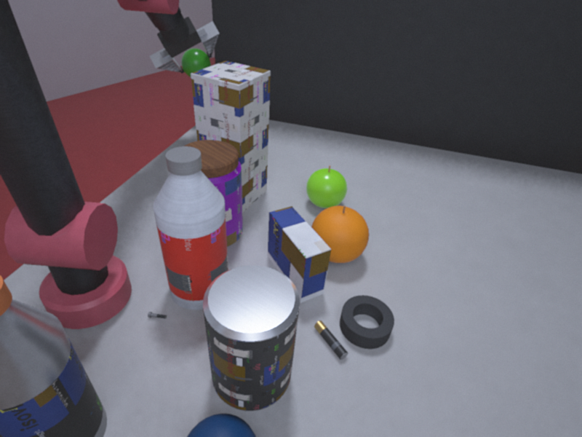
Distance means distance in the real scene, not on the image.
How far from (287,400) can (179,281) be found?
6.15 inches

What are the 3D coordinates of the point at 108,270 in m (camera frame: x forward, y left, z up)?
(0.393, 0.194, -0.055)

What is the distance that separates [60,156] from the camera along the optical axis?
291mm

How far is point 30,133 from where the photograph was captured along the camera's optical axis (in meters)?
0.26

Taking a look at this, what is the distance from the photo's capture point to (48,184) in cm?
29.0

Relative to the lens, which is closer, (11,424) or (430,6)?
(11,424)

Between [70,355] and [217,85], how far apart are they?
12.82 inches

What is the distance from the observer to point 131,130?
2535 mm

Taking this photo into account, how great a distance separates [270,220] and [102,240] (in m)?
0.18

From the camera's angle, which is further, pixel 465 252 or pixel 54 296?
pixel 465 252

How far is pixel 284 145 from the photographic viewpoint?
731 mm

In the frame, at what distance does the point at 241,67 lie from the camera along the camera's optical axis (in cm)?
48.6

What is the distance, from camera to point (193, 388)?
0.33 metres

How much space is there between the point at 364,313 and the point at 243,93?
29.4cm

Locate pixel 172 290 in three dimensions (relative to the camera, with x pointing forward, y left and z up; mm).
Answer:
(397, 128, -77)

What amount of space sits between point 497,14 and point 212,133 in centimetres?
54.7

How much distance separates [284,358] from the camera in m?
0.29

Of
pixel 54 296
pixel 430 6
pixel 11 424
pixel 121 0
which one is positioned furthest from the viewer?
pixel 430 6

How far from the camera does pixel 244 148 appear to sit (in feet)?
1.60

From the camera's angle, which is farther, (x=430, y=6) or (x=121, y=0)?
(x=430, y=6)

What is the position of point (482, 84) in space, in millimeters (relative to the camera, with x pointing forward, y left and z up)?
(712, -371, 260)

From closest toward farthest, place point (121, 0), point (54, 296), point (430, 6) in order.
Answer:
1. point (54, 296)
2. point (121, 0)
3. point (430, 6)

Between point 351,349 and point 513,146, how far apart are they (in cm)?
62.3
